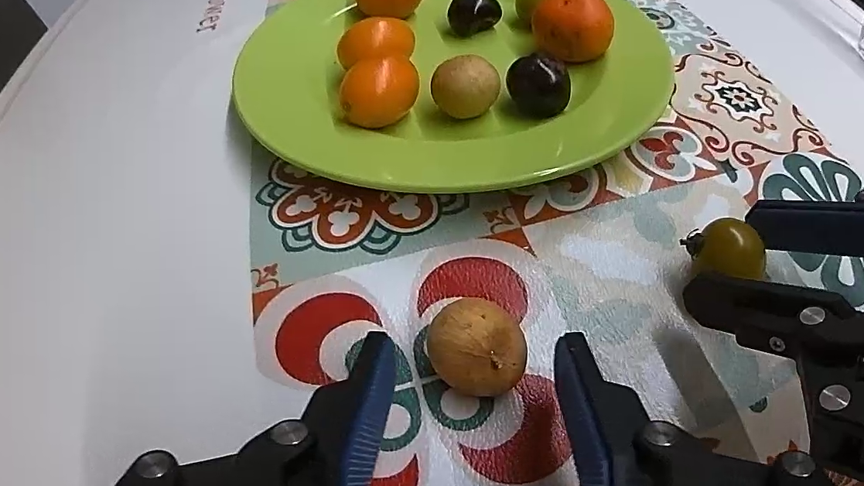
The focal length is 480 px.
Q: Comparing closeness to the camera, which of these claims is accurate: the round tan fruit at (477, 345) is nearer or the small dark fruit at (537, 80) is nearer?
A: the round tan fruit is nearer
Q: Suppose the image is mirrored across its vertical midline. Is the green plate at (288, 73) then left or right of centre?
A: right
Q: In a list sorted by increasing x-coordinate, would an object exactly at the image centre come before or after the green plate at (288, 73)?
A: after
